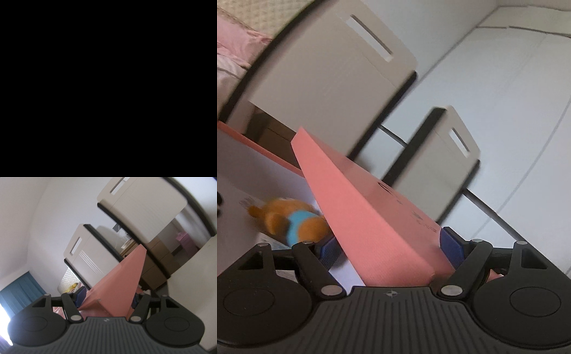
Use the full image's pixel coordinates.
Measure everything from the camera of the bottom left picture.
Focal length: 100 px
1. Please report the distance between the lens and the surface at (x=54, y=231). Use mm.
1704
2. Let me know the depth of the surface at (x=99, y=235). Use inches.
20.2
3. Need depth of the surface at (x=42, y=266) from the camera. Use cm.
230.4
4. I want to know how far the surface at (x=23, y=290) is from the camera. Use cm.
230.9
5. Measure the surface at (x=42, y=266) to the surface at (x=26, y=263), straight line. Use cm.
105.3
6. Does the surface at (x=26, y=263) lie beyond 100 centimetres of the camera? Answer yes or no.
Yes.
